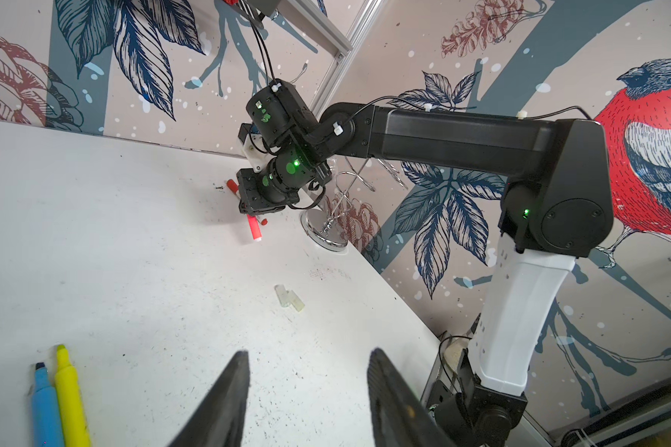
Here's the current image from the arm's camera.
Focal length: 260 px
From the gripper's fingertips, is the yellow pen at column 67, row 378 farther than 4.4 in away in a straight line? Yes.
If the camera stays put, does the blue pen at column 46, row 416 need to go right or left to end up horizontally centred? Right.
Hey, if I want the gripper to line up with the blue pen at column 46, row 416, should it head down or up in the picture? Down.
